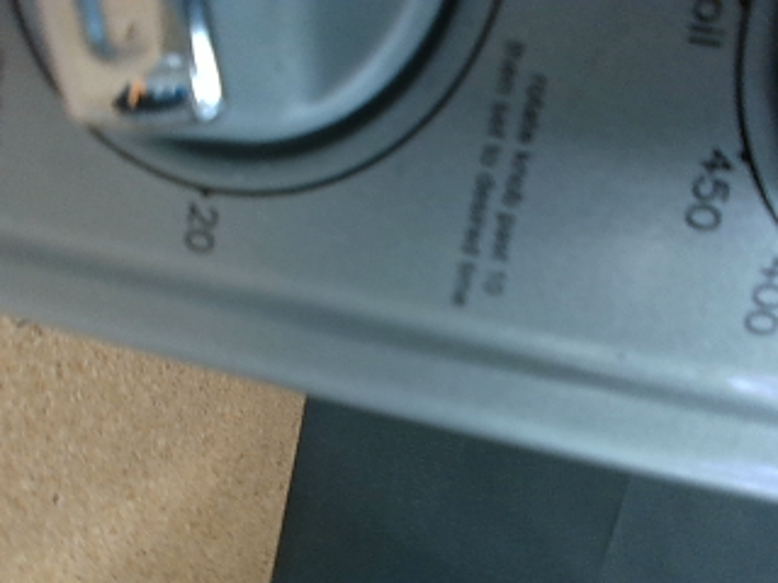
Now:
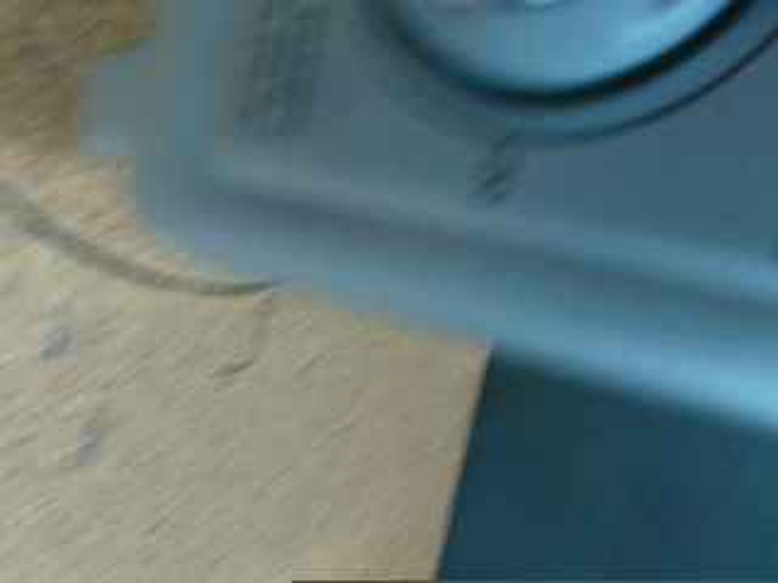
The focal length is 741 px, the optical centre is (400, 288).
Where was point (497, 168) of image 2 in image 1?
[204, 214]
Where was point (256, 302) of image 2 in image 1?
hidden
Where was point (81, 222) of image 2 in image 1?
out of view
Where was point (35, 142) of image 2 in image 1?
out of view
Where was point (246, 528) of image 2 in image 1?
[73, 477]
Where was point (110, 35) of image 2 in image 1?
out of view
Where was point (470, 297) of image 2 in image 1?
[187, 339]
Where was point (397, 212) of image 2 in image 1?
[109, 254]
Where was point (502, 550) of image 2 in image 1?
[347, 458]
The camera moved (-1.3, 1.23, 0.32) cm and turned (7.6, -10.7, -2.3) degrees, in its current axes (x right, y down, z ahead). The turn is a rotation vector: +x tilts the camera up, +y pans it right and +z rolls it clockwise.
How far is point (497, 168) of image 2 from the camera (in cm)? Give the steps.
In image 1: (204, 214)
Lens distortion: small
With the camera's turn undone = (204, 214) rotated by (-7.6, 10.7, 2.3) degrees = (348, 309)
Shift in x = 348 - 497 = -149 px
Pixels from centre = 348 - 400 = -52 px
Depth = (focal length × move right - pixels from centre × move ahead) / shift = (741 × (-1.3) - (-52) × 0.32) / (-149) = (-963.3 - (-16.64)) / (-149) = -946.66 / (-149) = 6.4 cm
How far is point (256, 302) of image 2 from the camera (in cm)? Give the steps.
In image 1: hidden, so can't triangulate
Depth by eye ≈ 23.0 cm
